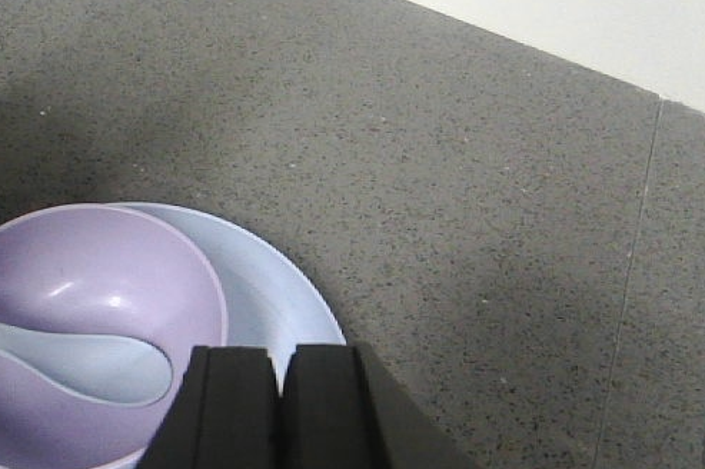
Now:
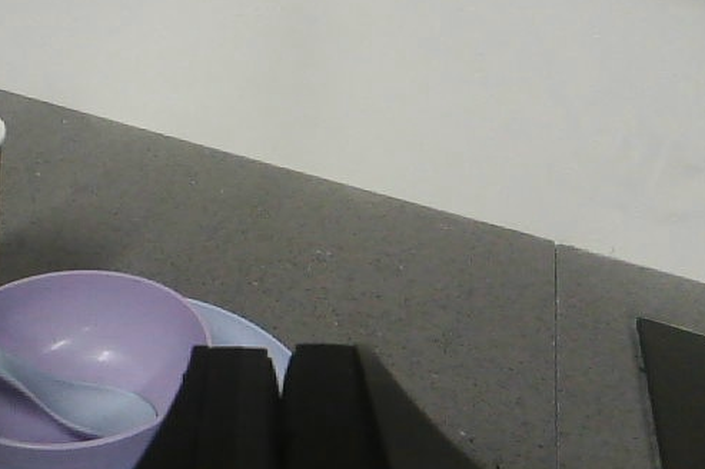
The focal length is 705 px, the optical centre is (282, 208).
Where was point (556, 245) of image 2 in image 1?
[661, 101]
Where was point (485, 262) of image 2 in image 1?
[569, 130]
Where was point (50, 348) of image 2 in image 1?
[57, 284]
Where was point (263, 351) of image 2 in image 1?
on the gripper
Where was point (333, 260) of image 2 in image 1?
[387, 130]
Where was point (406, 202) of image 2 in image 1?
[487, 33]
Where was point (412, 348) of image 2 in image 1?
[463, 262]
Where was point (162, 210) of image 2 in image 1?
[191, 51]
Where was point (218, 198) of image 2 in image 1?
[258, 29]
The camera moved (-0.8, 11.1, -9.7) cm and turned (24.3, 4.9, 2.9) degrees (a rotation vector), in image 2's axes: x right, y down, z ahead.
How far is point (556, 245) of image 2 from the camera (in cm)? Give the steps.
Same point in image 1: (661, 101)
Lens distortion: small
With the camera's turn undone = (661, 101) rotated by (-24.3, -4.9, -2.9) degrees = (595, 386)
Disparity in y = 386 − 245 = 141 px
Pixels from centre = 386 − 208 = 178 px
Depth = (focal length × move down − pixels from centre × move ahead) ÷ disparity = (705 × 11.1 − 178 × (-9.7)) ÷ 141 = (7825.5 − (-1726.6)) ÷ 141 = 9552.1 ÷ 141 = 67.7 cm
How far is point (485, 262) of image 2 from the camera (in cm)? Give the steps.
Same point in image 1: (569, 130)
Lens distortion: small
With the camera's turn undone = (569, 130) rotated by (-24.3, -4.9, -2.9) degrees = (513, 421)
Disparity in y = 421 − 262 = 159 px
Pixels from centre = 421 − 208 = 213 px
Depth = (focal length × move down − pixels from centre × move ahead) ÷ disparity = (705 × 11.1 − 213 × (-9.7)) ÷ 159 = (7825.5 − (-2066.1)) ÷ 159 = 9891.6 ÷ 159 = 62.2 cm
